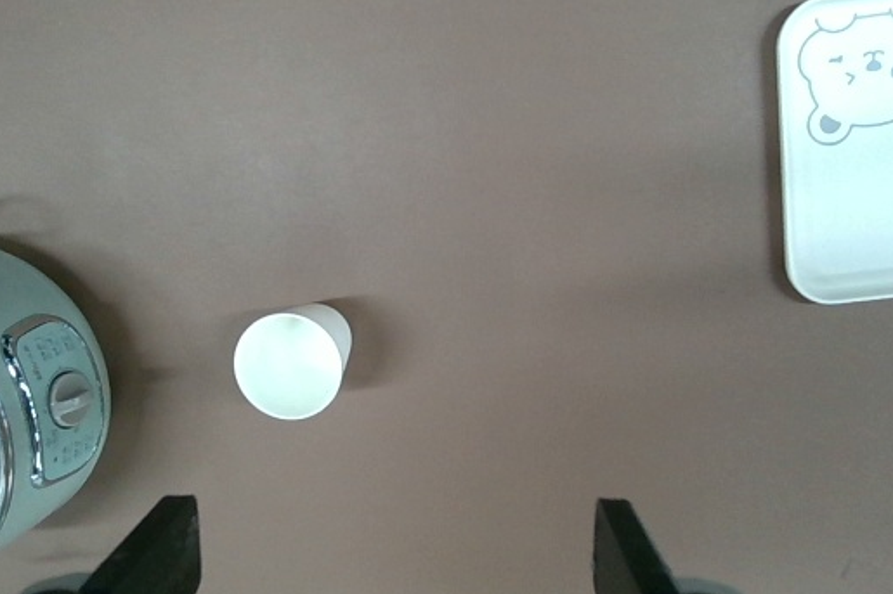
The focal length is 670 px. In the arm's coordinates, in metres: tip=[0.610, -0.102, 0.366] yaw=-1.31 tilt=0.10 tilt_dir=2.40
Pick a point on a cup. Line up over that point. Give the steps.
Cup: at (292, 352)
Where the gripper would land: (465, 292)
Error right in the picture: about -0.116 m
Error up in the picture: about -0.027 m
Picture right, in the arm's axes = (cos(yaw), sin(yaw)) = (cos(-1.31), sin(-1.31)) = (0.258, -0.966)
Picture up, in the arm's axes = (-sin(yaw), cos(yaw)) = (0.966, 0.258)
Move = error right * picture right + error up * picture up = -0.116 * (0.258, -0.966) + (-0.027) * (0.966, 0.258) = (-0.056, 0.105) m
Target = tip + move = (0.610, -0.102) + (-0.056, 0.105) = (0.554, 0.003) m
Length of the move = sqrt((-0.056)^2 + 0.105^2) = 0.119 m
Lined up before moving (within 0.02 m)? 0.119 >= 0.02, so no
